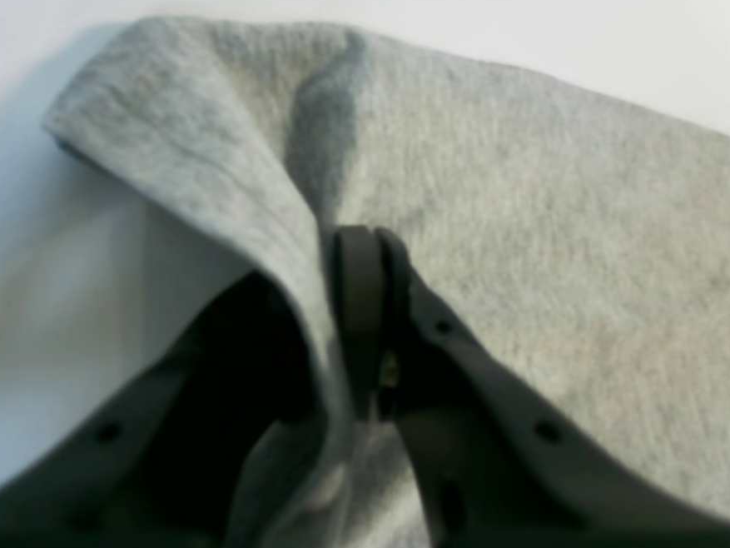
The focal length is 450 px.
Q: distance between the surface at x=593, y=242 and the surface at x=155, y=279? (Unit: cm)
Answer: 14.5 cm.
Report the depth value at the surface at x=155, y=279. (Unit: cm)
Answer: 10.9 cm.
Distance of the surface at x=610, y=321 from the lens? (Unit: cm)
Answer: 16.0 cm.
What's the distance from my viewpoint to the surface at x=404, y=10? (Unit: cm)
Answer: 16.8 cm.
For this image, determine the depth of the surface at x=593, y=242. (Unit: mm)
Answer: 166 mm.
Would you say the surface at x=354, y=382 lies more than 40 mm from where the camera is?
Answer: Yes.
